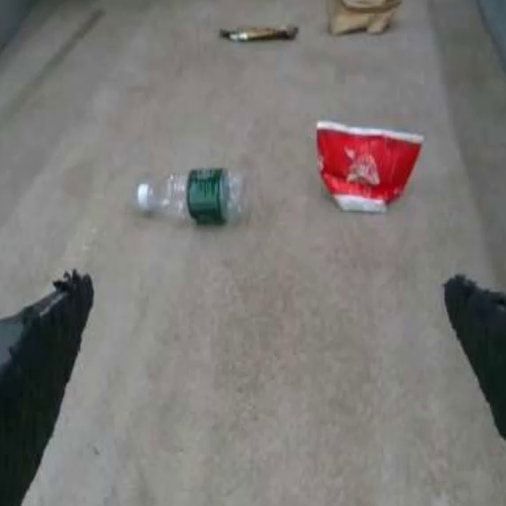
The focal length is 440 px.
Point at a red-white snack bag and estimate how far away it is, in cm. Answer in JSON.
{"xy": [366, 165], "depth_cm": 67.0}
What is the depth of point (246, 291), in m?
0.609
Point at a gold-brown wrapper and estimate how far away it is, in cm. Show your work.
Pixel: (260, 33)
Edges: (220, 35), (298, 32)
Span in the image = √((298 - 220)² + (35 - 32)²) = 78 px
Actual span ≈ 20.3 cm
Distance = focal length × actual span / span in the image = 440 × 20.3 / 78 = 114.5 cm
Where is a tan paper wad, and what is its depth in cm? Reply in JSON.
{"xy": [362, 12], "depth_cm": 108.8}
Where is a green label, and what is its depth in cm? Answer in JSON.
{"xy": [196, 196], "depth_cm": 66.1}
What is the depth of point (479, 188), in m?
0.706
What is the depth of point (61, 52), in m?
1.163
